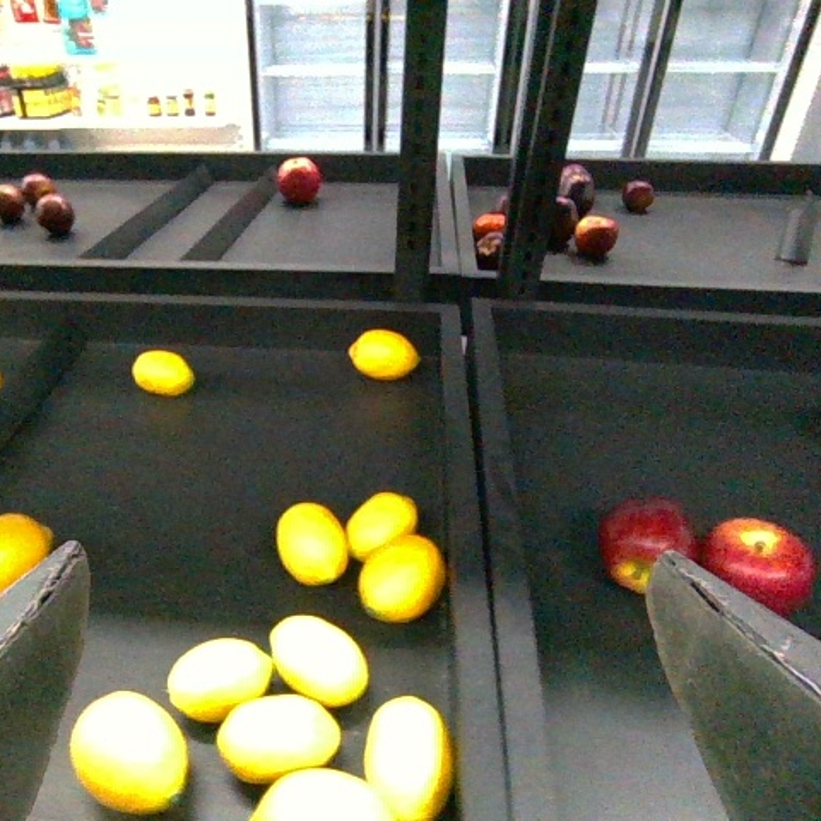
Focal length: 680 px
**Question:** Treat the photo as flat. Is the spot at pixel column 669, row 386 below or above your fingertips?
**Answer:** above

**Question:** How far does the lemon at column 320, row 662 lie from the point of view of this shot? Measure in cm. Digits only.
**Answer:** 49.0

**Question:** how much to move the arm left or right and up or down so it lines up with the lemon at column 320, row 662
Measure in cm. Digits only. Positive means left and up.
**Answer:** (0.3, -32.8)

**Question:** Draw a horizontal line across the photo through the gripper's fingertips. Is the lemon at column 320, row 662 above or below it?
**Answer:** below

